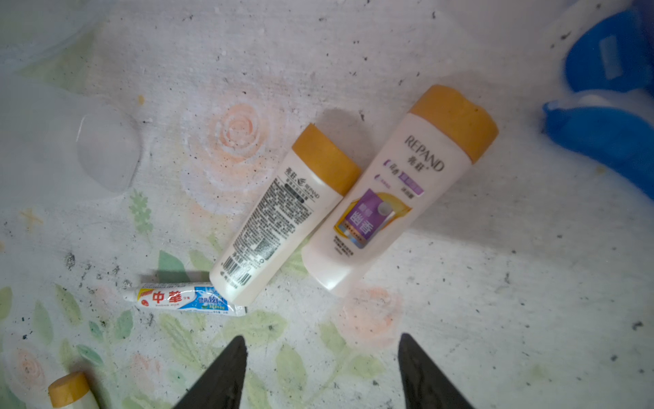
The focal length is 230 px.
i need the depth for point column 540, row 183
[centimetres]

12.7

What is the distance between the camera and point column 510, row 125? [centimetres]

12.6

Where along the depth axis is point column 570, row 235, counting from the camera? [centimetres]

12.7

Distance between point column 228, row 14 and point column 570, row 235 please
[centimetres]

24.4

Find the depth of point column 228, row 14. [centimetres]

15.4

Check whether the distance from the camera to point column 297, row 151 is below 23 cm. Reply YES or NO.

YES

